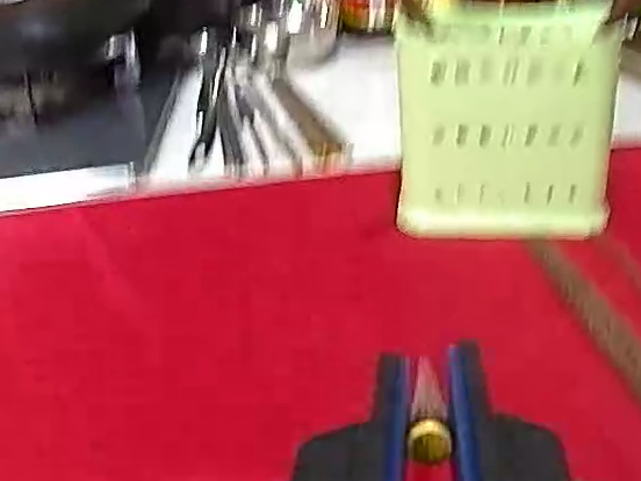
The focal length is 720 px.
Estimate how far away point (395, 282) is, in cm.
41.9
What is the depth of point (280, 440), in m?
0.308
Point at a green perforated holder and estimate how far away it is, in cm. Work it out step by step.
Position in the image: (509, 92)
Edges: (401, 117), (612, 117)
Apparent size = 612 - 401 = 211 px
Actual size ≈ 13.2 cm
Distance from the camera = focal length × actual size / apparent size = 720 × 13.2 / 211 = 45.0 cm
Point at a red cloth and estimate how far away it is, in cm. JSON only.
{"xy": [108, 374], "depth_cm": 34.2}
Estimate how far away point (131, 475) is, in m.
0.285
